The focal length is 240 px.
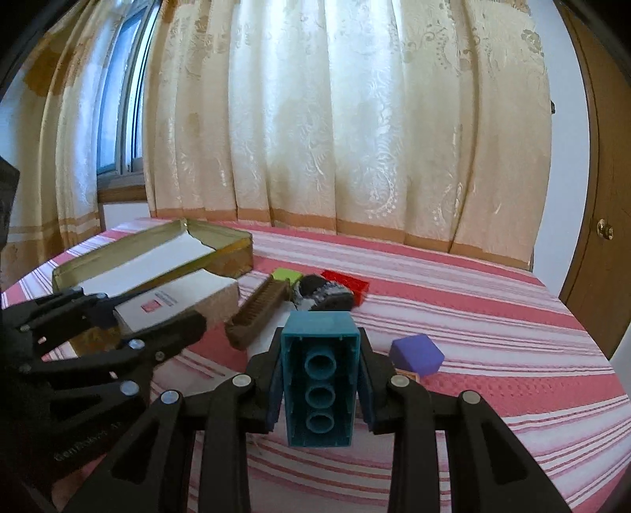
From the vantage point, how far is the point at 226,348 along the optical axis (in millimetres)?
207

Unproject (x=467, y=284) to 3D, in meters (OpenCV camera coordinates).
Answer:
(0.258, 0.022, 0.364)

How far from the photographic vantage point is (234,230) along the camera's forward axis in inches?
14.16

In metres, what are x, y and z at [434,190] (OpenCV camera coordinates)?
(0.244, -0.173, 0.447)

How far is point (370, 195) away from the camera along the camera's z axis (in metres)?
0.485

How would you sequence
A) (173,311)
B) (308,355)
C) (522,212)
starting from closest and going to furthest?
(308,355) → (173,311) → (522,212)

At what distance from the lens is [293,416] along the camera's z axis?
10.1 centimetres

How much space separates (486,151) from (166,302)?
55.5cm

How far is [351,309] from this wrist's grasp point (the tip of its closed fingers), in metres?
0.157

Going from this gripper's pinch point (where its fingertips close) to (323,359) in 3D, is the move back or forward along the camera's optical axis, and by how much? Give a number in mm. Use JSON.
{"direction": "back", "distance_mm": 29}

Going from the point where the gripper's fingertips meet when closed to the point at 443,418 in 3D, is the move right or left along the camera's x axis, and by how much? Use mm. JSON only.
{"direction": "right", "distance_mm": 41}

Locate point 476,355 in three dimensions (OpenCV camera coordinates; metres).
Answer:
(0.172, 0.090, 0.211)

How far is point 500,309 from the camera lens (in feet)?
0.963

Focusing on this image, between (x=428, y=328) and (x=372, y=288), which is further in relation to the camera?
(x=372, y=288)

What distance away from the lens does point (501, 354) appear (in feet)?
0.686

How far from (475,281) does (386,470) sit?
375 mm

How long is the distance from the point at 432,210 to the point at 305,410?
1.590 ft

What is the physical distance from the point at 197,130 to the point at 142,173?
0.416 metres

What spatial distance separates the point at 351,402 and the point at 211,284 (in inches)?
4.25

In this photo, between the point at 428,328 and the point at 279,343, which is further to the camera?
the point at 428,328

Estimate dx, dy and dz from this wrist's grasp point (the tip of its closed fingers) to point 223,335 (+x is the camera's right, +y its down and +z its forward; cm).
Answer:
(-9.5, 2.6, 9.3)

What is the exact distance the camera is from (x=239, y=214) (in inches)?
22.21

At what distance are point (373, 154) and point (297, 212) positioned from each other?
0.211m

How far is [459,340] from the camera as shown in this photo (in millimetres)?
235

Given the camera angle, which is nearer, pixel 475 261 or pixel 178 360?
pixel 178 360

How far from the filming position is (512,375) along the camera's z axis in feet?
0.585

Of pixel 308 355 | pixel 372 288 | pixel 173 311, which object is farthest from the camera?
pixel 372 288
